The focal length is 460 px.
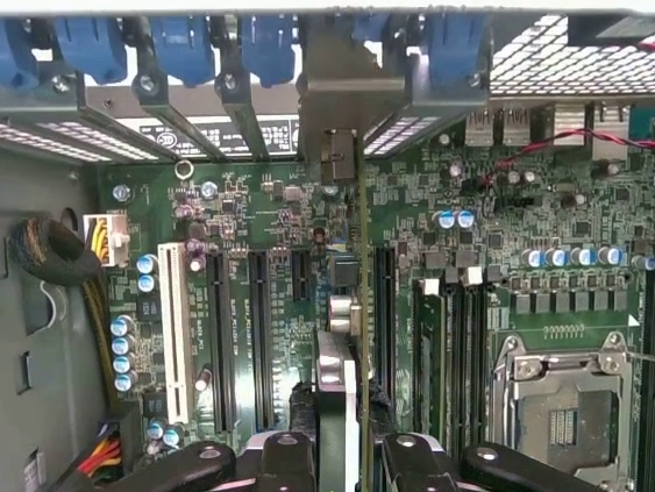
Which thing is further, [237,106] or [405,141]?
[405,141]

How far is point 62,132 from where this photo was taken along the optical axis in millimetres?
137

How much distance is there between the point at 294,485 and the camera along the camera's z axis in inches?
3.39

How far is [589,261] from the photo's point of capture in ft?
0.750

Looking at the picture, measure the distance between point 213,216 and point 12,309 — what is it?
0.306ft

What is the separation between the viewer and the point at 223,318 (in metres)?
0.223

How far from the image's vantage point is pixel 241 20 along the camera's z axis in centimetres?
10.0

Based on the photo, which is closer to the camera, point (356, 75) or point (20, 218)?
point (356, 75)

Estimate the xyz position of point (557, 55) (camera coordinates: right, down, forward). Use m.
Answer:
(0.072, -0.059, 0.145)

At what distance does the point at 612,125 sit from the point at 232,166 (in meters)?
0.172

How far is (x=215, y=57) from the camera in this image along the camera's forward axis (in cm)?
11.0

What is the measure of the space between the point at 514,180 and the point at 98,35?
184 mm

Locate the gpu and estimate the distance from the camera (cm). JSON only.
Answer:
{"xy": [337, 410], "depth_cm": 12.9}

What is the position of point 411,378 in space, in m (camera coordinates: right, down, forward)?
(0.043, 0.068, 0.232)

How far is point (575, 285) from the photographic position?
0.237 meters

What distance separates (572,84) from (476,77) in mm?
88

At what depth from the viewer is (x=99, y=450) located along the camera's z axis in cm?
19.0

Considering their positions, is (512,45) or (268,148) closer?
(512,45)

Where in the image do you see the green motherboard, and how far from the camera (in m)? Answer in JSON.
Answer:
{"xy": [503, 213], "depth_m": 0.232}
